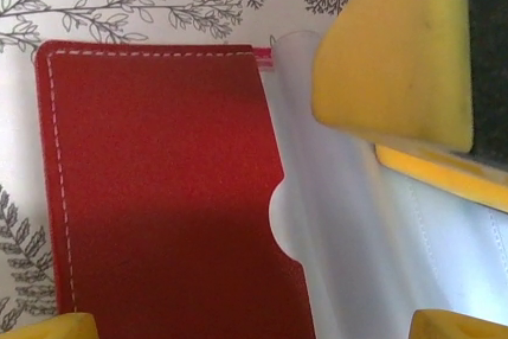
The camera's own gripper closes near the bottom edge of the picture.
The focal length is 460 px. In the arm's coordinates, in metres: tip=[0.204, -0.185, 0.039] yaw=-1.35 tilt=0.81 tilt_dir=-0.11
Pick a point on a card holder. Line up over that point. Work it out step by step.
Card holder: pixel (160, 234)
Where the gripper would land: (229, 328)
Error right in the image ≈ -0.018 m
Error up in the image ≈ 0.022 m
Image right, in the arm's axes = (cos(yaw), sin(yaw)) = (cos(-1.35), sin(-1.35)) = (0.219, -0.976)
Image up, in the arm's axes = (-sin(yaw), cos(yaw)) = (0.976, 0.219)
Move = error right · image right + error up · image up = -0.018 · (0.219, -0.976) + 0.022 · (0.976, 0.219) = (0.018, 0.022) m
New position = tip + move = (0.204, -0.185) + (0.018, 0.022) = (0.222, -0.163) m
Length of the move = √(0.018² + 0.022²) = 0.028 m
Already lined up (within 0.02 m)? 0.028 ≥ 0.02, so no
